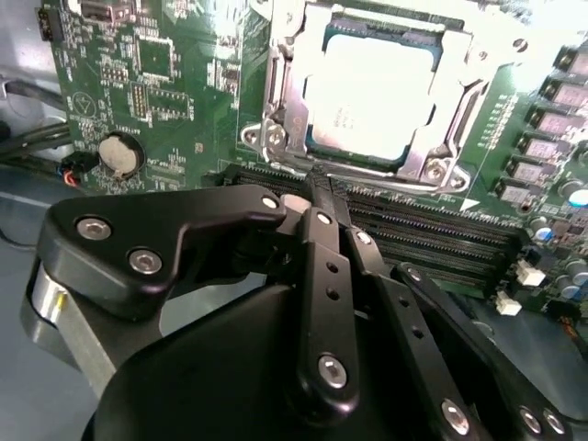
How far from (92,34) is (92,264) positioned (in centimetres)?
13.6

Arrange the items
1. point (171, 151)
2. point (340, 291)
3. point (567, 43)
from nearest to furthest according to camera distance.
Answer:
1. point (340, 291)
2. point (567, 43)
3. point (171, 151)

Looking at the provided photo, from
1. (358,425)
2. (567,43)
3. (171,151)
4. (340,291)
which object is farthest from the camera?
(171,151)

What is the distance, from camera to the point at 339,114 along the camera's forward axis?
145mm

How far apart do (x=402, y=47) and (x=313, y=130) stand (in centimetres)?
4.5

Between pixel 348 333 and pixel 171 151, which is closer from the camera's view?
pixel 348 333

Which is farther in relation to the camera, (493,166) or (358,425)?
(493,166)

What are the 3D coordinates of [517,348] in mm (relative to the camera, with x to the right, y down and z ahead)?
(107, 62, 171)

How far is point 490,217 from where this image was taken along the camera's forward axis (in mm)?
165

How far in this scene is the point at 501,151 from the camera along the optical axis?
148mm

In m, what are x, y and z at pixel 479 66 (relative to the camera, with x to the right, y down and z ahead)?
(0.067, -0.055, 0.130)

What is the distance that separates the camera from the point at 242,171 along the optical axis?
173 millimetres

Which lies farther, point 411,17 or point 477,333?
point 411,17

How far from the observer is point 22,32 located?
0.577ft

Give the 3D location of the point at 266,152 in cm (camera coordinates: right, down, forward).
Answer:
(-1.2, -3.0, 16.5)

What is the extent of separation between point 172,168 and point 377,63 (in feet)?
0.364

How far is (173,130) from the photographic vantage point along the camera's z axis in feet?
0.568

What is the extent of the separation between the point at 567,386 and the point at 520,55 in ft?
0.455

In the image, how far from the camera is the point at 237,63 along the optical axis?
15.0cm

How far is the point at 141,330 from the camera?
0.229ft

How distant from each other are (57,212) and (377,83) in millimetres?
113

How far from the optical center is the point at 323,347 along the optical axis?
0.216 ft

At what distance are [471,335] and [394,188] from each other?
8.1cm
